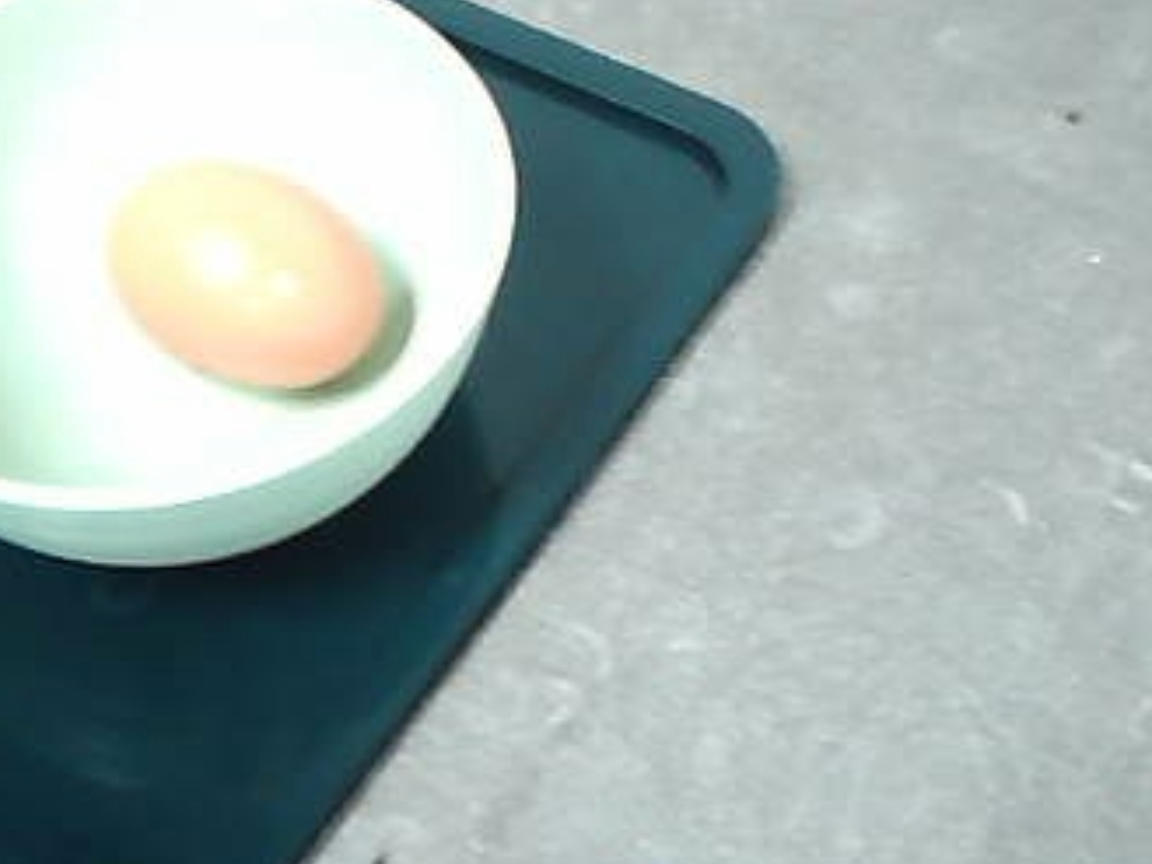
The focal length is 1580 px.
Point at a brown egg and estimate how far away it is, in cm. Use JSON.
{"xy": [239, 271], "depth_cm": 29.5}
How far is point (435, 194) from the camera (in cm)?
30.4
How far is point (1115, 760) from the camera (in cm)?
28.5
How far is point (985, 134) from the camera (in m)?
0.36
